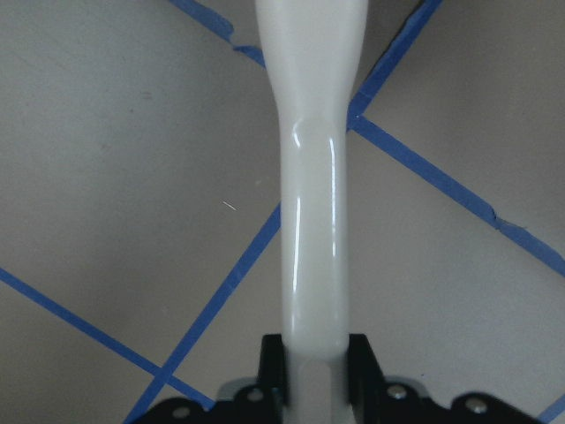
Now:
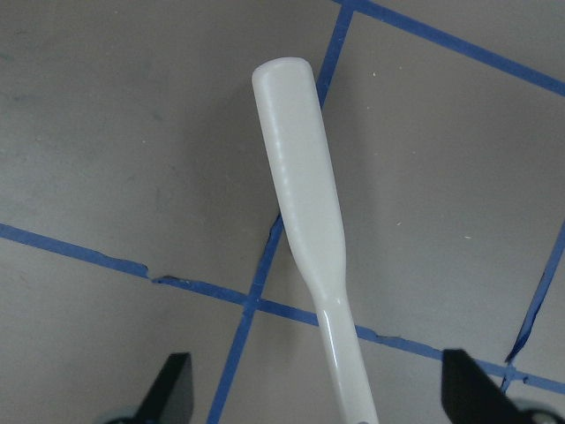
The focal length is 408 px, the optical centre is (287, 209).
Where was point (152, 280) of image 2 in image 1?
[234, 47]
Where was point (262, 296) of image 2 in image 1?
[365, 113]
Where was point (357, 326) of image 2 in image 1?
[472, 192]
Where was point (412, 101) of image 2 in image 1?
out of view
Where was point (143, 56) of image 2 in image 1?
out of view
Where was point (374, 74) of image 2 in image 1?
out of view
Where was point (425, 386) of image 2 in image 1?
[530, 304]
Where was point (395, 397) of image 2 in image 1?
[485, 304]
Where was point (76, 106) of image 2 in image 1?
out of view
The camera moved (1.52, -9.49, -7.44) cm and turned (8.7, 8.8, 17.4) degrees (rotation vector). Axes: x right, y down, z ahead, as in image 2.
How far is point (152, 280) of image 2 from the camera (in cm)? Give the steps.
Match in image 1: (234, 47)
Lens distortion: small
Corrected for the turn = (234, 47) rotated by (-8.7, -8.8, -17.4) degrees = (136, 142)
Shift in y = 142 - 280 = -138 px
Pixels from centre = 142 - 209 = -67 px
Depth = (focal length · move down - pixels from centre · move ahead) / shift = (408 · (-9.49) - (-67) · (-7.44)) / (-138) = (-3871.92 - 498.48) / (-138) = -4370.4 / (-138) = 31.7 cm
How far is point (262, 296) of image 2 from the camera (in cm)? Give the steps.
Match in image 1: (365, 113)
Lens distortion: small
Corrected for the turn = (365, 113) rotated by (-8.7, -8.8, -17.4) degrees = (279, 168)
Shift in y = 168 - 296 = -128 px
Pixels from centre = 168 - 209 = -41 px
Depth = (focal length · move down - pixels from centre · move ahead) / shift = (408 · (-9.49) - (-41) · (-7.44)) / (-128) = (-3871.92 - 305.04) / (-128) = -4176.96 / (-128) = 32.6 cm
